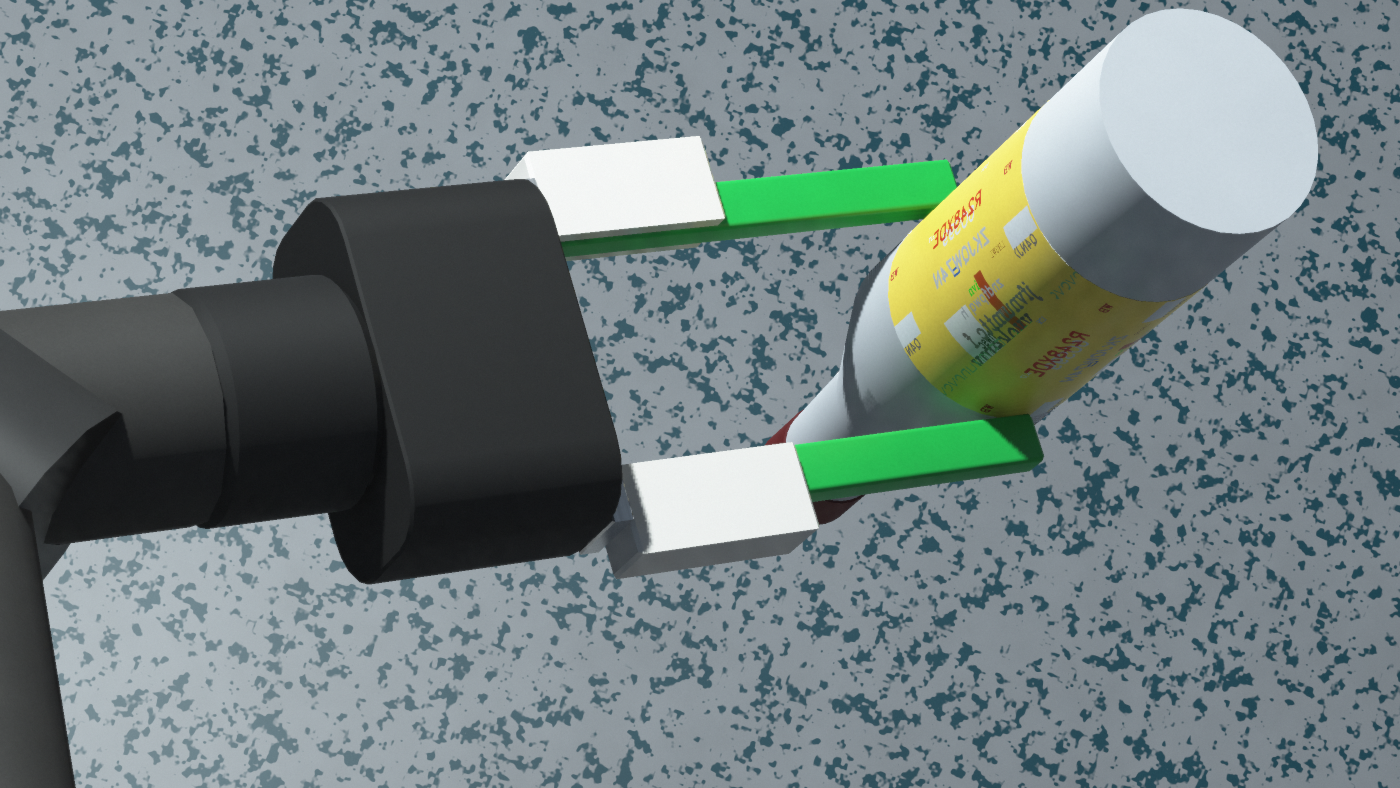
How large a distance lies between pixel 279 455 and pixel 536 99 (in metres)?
1.521

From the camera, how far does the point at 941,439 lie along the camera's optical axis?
1.067 metres

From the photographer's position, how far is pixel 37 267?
2.425 metres

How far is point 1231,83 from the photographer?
100.6 centimetres

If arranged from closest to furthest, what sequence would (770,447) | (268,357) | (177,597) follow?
(268,357) → (770,447) → (177,597)

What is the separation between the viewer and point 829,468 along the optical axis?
3.445 feet

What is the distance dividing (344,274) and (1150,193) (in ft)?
0.632

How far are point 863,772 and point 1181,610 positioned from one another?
0.212 m

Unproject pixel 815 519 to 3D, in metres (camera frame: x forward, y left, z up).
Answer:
(1.038, -0.029, -0.031)

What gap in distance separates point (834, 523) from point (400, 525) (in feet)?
4.745

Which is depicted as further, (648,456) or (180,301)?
(648,456)

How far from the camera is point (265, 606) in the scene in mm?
2378

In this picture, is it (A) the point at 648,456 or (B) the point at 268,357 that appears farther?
(A) the point at 648,456

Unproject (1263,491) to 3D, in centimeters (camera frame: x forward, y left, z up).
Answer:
(245.1, -33.1, -5.7)

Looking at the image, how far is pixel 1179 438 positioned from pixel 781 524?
4.747ft

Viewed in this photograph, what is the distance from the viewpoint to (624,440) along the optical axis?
242.6 cm

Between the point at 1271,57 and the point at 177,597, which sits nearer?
the point at 1271,57

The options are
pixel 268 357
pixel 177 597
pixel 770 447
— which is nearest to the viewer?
pixel 268 357

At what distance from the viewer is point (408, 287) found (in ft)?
3.269

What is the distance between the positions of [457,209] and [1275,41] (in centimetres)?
158.6

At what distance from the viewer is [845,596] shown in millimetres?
2410

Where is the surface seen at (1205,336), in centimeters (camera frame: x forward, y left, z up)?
(247.6, -30.0, 3.4)

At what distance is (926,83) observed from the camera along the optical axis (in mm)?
2507
